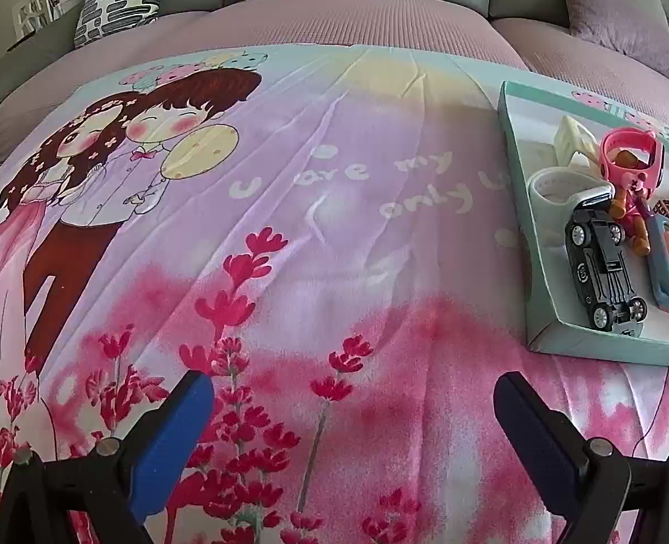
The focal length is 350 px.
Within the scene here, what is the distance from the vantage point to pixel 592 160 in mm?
178

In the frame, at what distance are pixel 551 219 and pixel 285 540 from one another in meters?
0.20

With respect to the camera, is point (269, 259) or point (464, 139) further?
point (464, 139)

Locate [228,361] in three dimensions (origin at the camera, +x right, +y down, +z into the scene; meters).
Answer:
(-0.048, 0.040, 0.146)

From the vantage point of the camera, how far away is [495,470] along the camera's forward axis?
110 millimetres

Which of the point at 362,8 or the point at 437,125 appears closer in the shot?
the point at 437,125

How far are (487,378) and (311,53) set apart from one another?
0.38 meters

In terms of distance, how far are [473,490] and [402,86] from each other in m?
0.31

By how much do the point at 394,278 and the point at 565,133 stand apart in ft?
0.58

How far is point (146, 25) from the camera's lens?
0.70 m

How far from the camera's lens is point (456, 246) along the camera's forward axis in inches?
7.07

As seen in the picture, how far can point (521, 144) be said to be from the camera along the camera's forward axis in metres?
0.23

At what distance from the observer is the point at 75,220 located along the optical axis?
0.684ft

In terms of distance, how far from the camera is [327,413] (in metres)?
0.13

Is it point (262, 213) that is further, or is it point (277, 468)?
point (262, 213)

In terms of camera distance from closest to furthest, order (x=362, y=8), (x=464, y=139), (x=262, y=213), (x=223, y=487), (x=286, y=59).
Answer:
(x=223, y=487) < (x=262, y=213) < (x=464, y=139) < (x=286, y=59) < (x=362, y=8)

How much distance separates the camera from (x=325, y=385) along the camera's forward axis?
0.14 metres

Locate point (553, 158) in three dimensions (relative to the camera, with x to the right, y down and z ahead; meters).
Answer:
(0.169, -0.090, 0.219)

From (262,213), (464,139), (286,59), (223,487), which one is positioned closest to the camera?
(223,487)

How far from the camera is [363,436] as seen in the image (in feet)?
0.41

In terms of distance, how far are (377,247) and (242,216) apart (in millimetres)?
82

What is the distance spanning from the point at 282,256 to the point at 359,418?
0.300 ft

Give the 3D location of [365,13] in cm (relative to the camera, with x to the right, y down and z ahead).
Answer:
(4.7, -45.9, 48.3)
